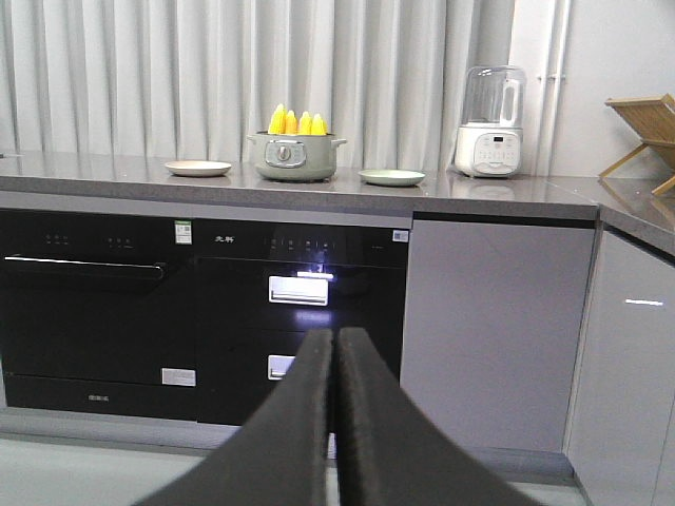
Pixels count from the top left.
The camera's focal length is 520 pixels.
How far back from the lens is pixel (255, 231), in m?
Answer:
1.41 m
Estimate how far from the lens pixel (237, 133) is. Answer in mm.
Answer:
2033 mm
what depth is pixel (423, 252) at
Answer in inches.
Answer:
55 in
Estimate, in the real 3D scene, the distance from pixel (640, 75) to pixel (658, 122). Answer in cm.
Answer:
30 cm
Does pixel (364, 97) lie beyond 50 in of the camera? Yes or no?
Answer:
yes
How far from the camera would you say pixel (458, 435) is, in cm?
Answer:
153 cm
